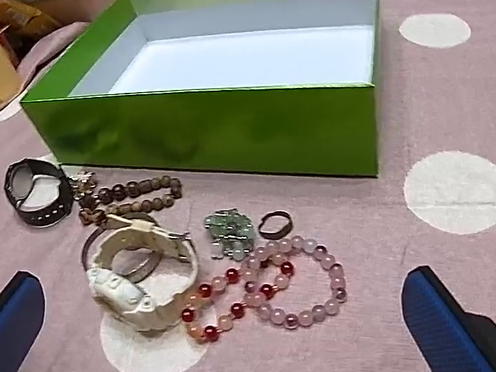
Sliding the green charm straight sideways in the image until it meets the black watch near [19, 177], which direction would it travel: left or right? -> left
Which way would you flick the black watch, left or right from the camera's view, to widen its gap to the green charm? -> left
